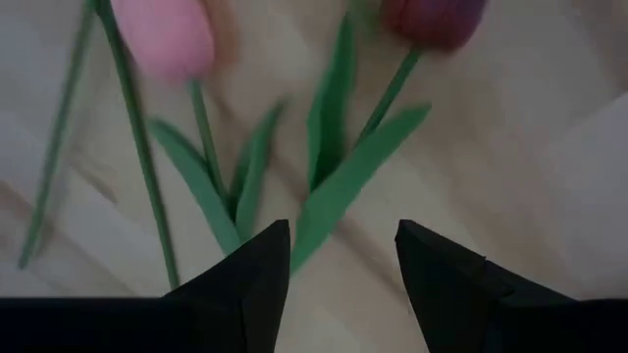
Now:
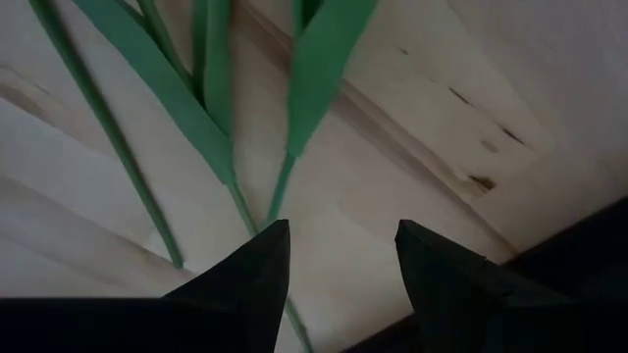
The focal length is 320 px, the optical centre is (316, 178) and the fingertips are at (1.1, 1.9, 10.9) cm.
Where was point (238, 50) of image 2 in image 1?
[268, 183]
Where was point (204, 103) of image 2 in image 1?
[235, 218]
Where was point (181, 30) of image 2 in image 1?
[228, 161]
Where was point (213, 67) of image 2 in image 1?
[246, 197]
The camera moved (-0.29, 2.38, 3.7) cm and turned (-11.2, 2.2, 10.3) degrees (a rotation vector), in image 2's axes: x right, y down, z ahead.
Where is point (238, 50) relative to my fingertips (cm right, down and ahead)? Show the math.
In image 1: (268, 183)
Lens distortion: small
Corrected for the turn = (268, 183) rotated by (11.2, -2.2, -10.3) degrees = (251, 130)
Shift in y = 130 − 50 = 80 px
Pixels from centre = 130 − 178 = -48 px
Depth = (focal length × move down − pixels from centre × move ahead) / shift = (320 × 2.38 − (-48) × 3.7) / 80 = (761.6 − (-177.6)) / 80 = 939.2 / 80 = 11.7 cm
Right of the camera = (x − centre x) × depth / focal length = (238 − 316) × 11.7 / 320 = -2.9 cm
Down from the camera = (y − centre y) × depth / focal length = (50 − 178) × 11.7 / 320 = -4.7 cm
Offset = (right, down, depth) − fingertips = (-2.9, -4.7, 11.7) − (1.1, 1.9, 10.9) = (-4.0, -6.6, 0.8) cm
Between the fingers? no
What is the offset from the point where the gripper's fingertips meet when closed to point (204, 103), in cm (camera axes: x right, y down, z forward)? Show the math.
In image 1: (235, 218)
Lens distortion: small
Corrected for the turn = (235, 218) rotated by (11.2, -2.2, -10.3) degrees = (226, 171)
Shift in y = 171 − 103 = 68 px
Pixels from centre = 171 − 178 = -7 px
Depth = (focal length × move down − pixels from centre × move ahead) / shift = (320 × 2.38 − (-7) × 3.7) / 68 = (761.6 − (-25.9)) / 68 = 787.5 / 68 = 11.6 cm
Right of the camera = (x − centre x) × depth / focal length = (204 − 316) × 11.6 / 320 = -4.1 cm
Down from the camera = (y − centre y) × depth / focal length = (103 − 178) × 11.6 / 320 = -2.7 cm
Offset = (right, down, depth) − fingertips = (-4.1, -2.7, 11.6) − (1.1, 1.9, 10.9) = (-5.2, -4.6, 0.7) cm
Between the fingers? no
